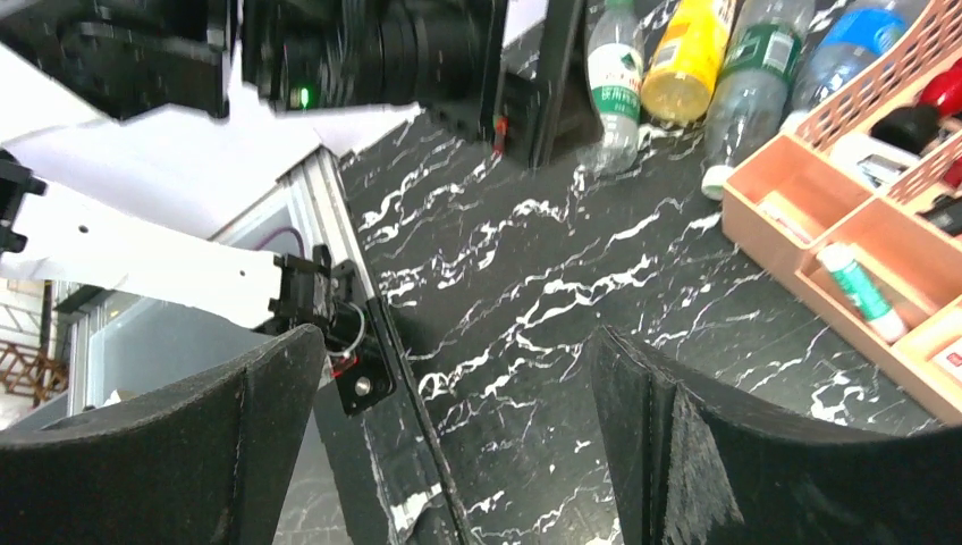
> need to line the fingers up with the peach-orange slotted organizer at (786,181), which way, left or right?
I'm going with right.
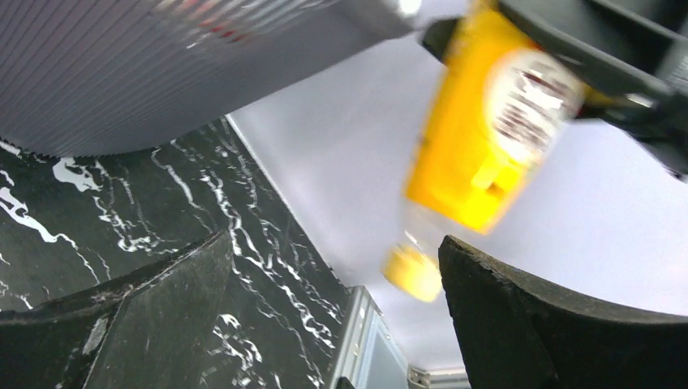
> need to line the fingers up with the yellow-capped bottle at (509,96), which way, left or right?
I'm going with right.
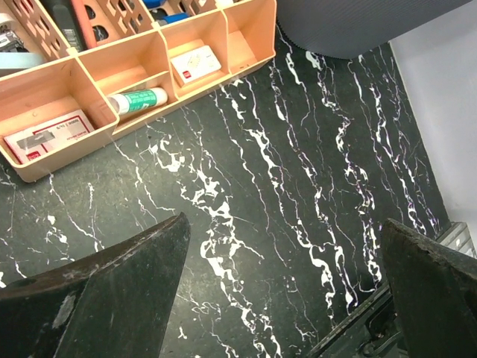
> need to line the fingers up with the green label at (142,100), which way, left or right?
I'm going with left.
